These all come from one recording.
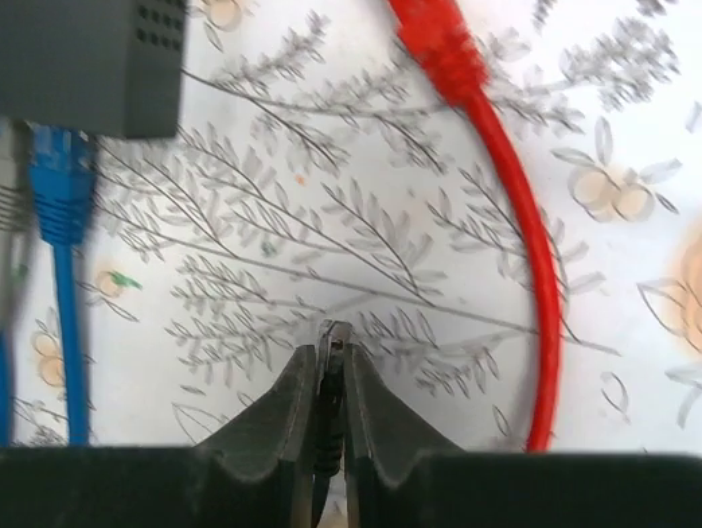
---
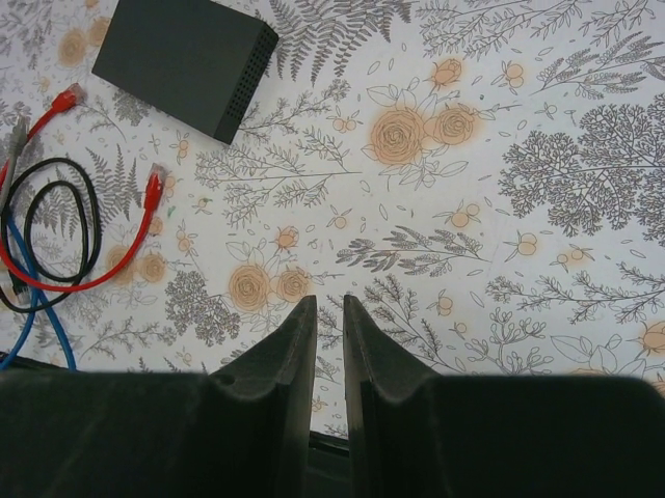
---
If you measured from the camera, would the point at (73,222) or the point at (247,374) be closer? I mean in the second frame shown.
I'd say the point at (247,374).

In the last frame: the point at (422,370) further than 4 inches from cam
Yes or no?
no

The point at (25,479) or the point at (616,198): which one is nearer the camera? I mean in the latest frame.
The point at (25,479) is closer to the camera.

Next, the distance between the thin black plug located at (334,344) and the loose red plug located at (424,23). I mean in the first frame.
About 3.2 inches.

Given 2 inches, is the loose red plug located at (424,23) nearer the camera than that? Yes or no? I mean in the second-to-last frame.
no

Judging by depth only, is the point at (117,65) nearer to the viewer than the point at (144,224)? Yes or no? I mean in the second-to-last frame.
yes

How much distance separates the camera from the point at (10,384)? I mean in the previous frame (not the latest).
7.0 inches, roughly.

